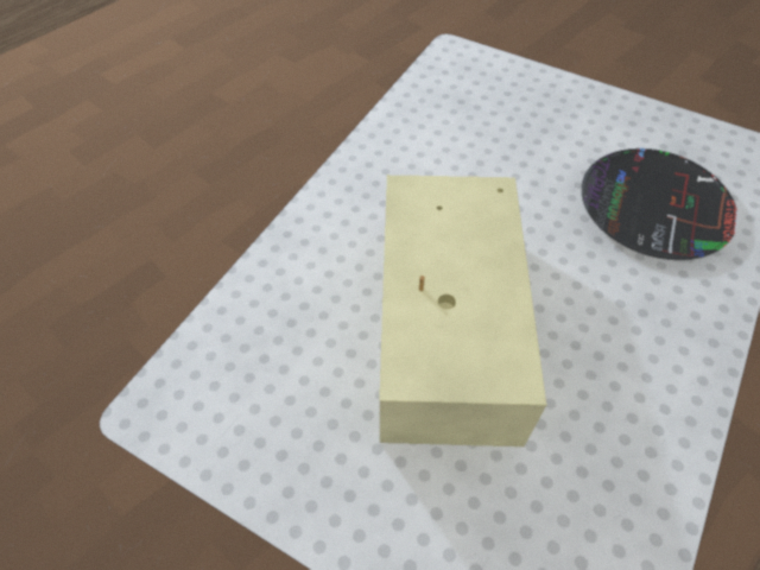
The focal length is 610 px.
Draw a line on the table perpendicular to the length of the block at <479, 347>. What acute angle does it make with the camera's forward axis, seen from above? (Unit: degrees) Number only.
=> 88
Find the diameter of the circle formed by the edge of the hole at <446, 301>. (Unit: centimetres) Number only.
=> 1.4
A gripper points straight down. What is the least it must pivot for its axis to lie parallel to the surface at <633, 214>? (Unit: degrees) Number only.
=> 90
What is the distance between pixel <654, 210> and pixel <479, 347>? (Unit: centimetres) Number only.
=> 29.3
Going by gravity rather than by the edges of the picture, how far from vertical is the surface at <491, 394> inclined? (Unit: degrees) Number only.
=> 90
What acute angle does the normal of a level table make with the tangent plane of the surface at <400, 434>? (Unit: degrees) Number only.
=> 0
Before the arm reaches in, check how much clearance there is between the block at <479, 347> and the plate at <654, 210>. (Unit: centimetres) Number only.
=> 8.7
